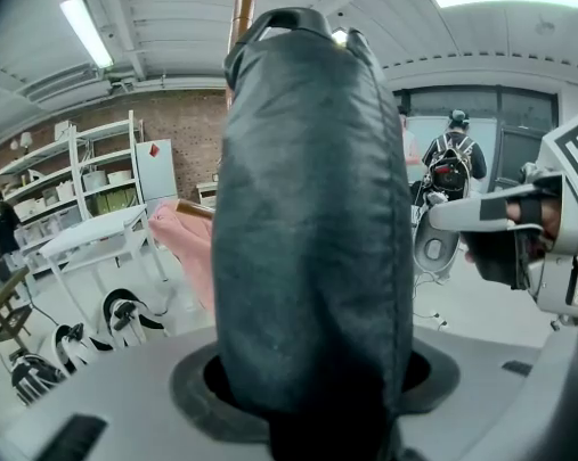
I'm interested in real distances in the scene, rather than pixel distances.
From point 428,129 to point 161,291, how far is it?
4.279m

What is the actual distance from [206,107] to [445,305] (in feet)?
13.545

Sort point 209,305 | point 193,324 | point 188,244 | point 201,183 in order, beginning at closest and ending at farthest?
point 188,244 → point 209,305 → point 193,324 → point 201,183

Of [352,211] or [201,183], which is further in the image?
[201,183]

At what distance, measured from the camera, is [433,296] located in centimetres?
99.7

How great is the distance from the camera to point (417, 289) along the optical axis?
1.103 metres

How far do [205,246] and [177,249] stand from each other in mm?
129

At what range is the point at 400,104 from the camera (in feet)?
7.747

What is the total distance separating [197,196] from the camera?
9.738ft

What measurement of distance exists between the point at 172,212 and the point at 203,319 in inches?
29.94

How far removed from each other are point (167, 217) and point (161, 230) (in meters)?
0.293

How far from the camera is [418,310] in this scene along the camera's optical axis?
913mm

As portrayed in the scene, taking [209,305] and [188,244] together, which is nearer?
[188,244]

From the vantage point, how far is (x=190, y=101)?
2405mm

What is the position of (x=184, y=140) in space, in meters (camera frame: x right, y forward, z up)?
(-1.818, 2.584, 1.522)

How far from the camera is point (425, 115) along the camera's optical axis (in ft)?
6.826

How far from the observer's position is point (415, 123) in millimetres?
2258

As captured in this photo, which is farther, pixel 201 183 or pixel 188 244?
pixel 201 183

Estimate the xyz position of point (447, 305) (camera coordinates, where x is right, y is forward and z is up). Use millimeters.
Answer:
(1146, 875, -559)

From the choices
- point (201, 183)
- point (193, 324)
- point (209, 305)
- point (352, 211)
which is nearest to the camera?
point (352, 211)

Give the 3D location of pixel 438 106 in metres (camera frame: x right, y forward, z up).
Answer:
(2.418, 1.865, 2.165)

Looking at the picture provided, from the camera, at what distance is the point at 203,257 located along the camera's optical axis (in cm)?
65.9

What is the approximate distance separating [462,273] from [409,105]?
9.755 feet
